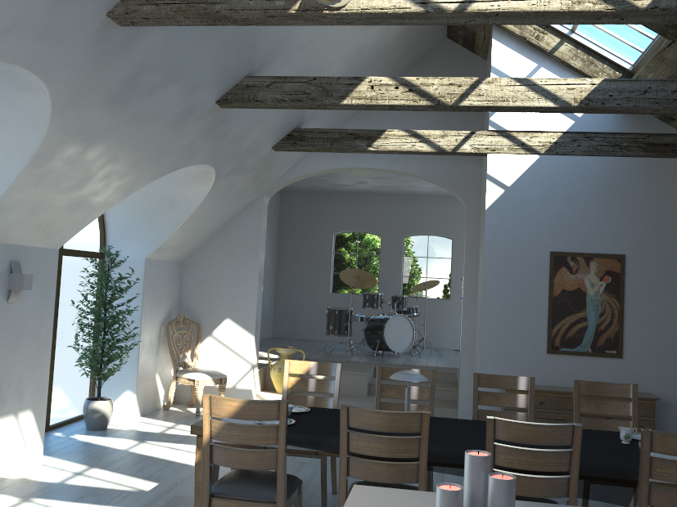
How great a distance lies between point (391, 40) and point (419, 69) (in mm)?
1406

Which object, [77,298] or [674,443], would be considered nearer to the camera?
[674,443]

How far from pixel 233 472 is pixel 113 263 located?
13.2 feet

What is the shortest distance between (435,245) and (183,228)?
22.7ft

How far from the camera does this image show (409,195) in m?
14.2

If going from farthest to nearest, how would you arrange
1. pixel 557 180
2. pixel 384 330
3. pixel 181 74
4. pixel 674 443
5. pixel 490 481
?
pixel 384 330 → pixel 557 180 → pixel 181 74 → pixel 674 443 → pixel 490 481

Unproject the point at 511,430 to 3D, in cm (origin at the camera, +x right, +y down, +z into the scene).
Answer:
(86, 88, 365)

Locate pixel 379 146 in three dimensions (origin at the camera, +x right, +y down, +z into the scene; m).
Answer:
(0.44, -1.16, 7.84)

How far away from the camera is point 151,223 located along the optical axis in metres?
8.18

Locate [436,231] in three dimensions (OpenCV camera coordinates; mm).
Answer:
(1902, -438, 14076)

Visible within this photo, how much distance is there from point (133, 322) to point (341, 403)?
2.97m

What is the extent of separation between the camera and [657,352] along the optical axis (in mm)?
7296

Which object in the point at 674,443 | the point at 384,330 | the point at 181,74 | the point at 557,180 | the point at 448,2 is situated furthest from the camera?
the point at 384,330

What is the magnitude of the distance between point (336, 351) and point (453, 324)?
9.37ft

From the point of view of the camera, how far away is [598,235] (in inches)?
293

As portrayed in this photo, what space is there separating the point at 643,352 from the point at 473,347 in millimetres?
2067

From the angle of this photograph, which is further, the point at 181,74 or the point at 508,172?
the point at 508,172

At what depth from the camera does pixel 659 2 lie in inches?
144

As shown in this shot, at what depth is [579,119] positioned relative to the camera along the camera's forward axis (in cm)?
752

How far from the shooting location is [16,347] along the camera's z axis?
585 cm

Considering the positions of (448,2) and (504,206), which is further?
(504,206)

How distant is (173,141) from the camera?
6.16 meters

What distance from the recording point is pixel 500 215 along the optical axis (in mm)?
7592
